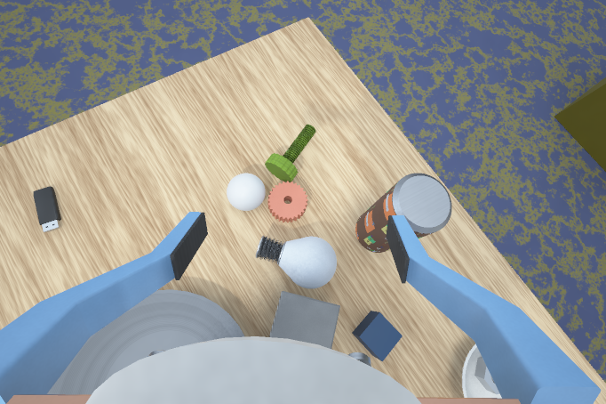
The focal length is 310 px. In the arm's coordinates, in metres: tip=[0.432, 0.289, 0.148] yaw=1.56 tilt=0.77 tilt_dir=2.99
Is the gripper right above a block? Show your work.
Block: at (305, 319)
Where the gripper would land, going straight down: (285, 263)
Offset right in the picture ≈ 0.022 m
Offset up in the picture ≈ -0.052 m
Picture right, in the arm's axes = (cos(yaw), sin(yaw)) = (cos(1.56), sin(1.56)) = (0.011, 1.000)
Picture up, in the arm's axes = (-sin(yaw), cos(yaw)) = (-1.000, 0.011)
Move = offset right × picture right + offset up × picture up = 0.022 × (0.011, 1.000) + (-0.052) × (-1.000, 0.011) = (0.052, 0.021) m
Target = tip + move = (0.432, 0.289) + (0.052, 0.021) = (0.484, 0.310) m
Length of the move = √(0.052² + 0.021²) = 0.056 m
Lined up (within 0.02 m)? 0.056 ≥ 0.02, so no
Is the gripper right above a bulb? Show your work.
Bulb: at (301, 259)
Where the gripper would land, going straight down: (285, 263)
Offset right in the picture ≈ 0.016 m
Offset up in the picture ≈ 0.003 m
Picture right, in the arm's axes = (cos(yaw), sin(yaw)) = (cos(1.56), sin(1.56)) = (0.011, 1.000)
Picture up, in the arm's axes = (-sin(yaw), cos(yaw)) = (-1.000, 0.011)
Move = offset right × picture right + offset up × picture up = 0.016 × (0.011, 1.000) + 0.003 × (-1.000, 0.011) = (-0.003, 0.016) m
Target = tip + move = (0.432, 0.289) + (-0.003, 0.016) = (0.429, 0.305) m
Length of the move = √((-0.003)² + 0.016²) = 0.016 m
Lined up (within 0.02 m)? 0.016 < 0.02, so yes
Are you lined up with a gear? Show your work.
Gear: at (290, 196)
Where the gripper would land, going straight down: (285, 263)
Offset right in the picture ≈ 0.003 m
Offset up in the picture ≈ 0.078 m
Picture right, in the arm's axes = (cos(yaw), sin(yaw)) = (cos(1.56), sin(1.56)) = (0.011, 1.000)
Picture up, in the arm's axes = (-sin(yaw), cos(yaw)) = (-1.000, 0.011)
Move = offset right × picture right + offset up × picture up = 0.003 × (0.011, 1.000) + 0.078 × (-1.000, 0.011) = (-0.078, 0.004) m
Target = tip + move = (0.432, 0.289) + (-0.078, 0.004) = (0.354, 0.293) m
Length of the move = √((-0.078)² + 0.004²) = 0.078 m
Lined up (within 0.02 m)? 0.078 ≥ 0.02, so no
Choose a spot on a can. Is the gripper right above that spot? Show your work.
Can: at (410, 202)
Where the gripper would land, going straight down: (285, 263)
Offset right in the picture ≈ 0.099 m
Offset up in the picture ≈ 0.043 m
Picture right, in the arm's axes = (cos(yaw), sin(yaw)) = (cos(1.56), sin(1.56)) = (0.011, 1.000)
Picture up, in the arm's axes = (-sin(yaw), cos(yaw)) = (-1.000, 0.011)
Move = offset right × picture right + offset up × picture up = 0.099 × (0.011, 1.000) + 0.043 × (-1.000, 0.011) = (-0.042, 0.099) m
Target = tip + move = (0.432, 0.289) + (-0.042, 0.099) = (0.390, 0.388) m
Length of the move = √((-0.042)² + 0.099²) = 0.108 m
Lined up (within 0.02 m)? 0.108 ≥ 0.02, so no
